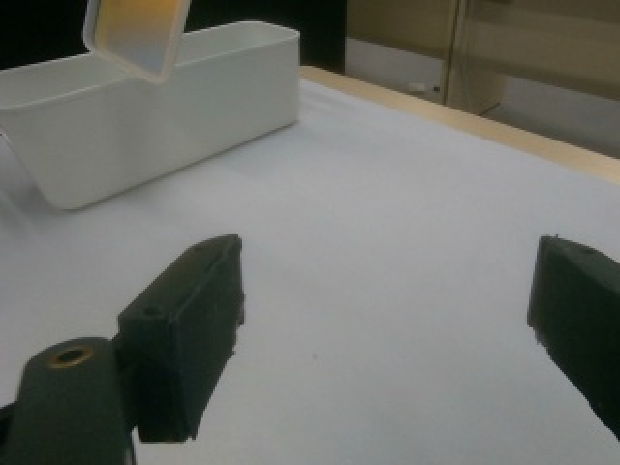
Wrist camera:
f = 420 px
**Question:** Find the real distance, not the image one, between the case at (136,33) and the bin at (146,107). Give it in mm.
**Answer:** 66

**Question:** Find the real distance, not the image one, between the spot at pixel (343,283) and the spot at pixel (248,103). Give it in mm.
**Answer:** 227

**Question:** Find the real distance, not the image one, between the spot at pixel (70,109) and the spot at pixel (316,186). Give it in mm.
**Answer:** 195

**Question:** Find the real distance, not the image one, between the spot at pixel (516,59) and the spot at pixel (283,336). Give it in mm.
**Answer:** 1688

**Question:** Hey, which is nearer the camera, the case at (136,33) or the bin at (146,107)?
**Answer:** case

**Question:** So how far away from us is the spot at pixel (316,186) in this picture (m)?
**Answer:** 0.376

